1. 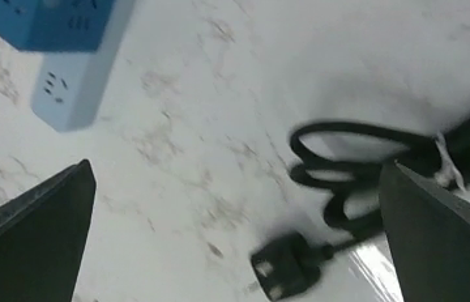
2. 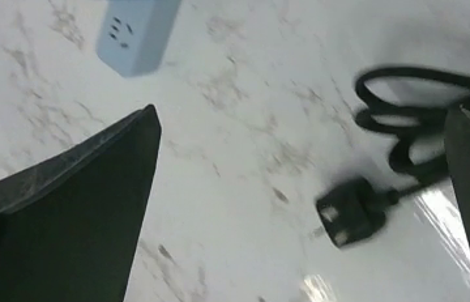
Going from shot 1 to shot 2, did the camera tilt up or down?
down

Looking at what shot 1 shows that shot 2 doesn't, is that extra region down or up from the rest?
up

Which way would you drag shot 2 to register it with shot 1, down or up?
down

